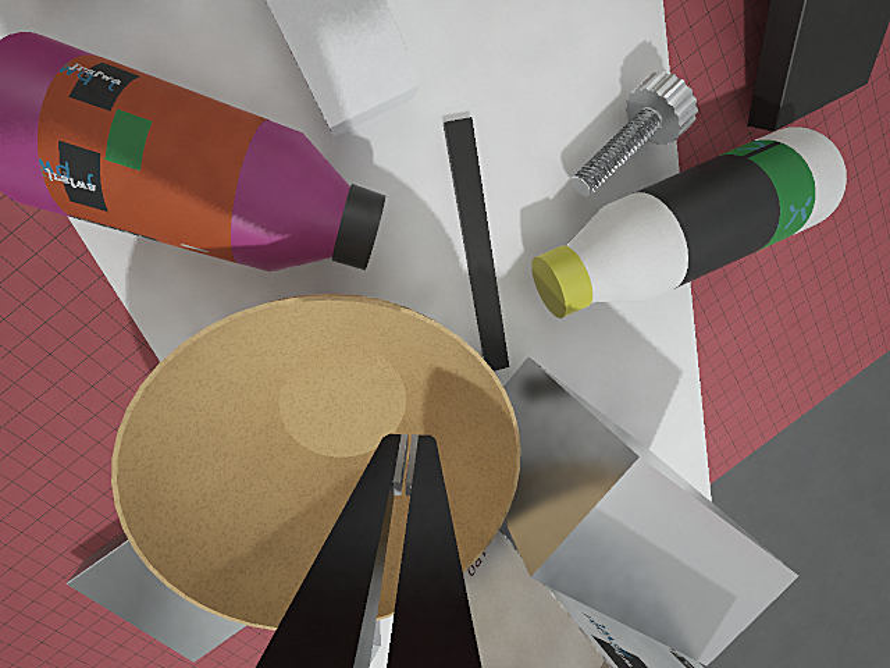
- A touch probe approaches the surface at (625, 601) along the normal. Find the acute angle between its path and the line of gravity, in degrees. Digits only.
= 0
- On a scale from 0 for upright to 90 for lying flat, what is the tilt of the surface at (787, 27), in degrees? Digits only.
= 0
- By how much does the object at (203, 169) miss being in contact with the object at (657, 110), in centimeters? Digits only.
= 8
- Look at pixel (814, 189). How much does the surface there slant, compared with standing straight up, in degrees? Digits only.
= 88
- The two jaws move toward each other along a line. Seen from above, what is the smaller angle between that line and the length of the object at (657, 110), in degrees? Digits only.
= 44
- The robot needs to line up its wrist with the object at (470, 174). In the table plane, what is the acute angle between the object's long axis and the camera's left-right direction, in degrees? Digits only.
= 79
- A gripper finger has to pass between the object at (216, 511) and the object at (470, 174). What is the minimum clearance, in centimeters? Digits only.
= 3
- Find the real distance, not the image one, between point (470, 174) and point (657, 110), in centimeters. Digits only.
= 8
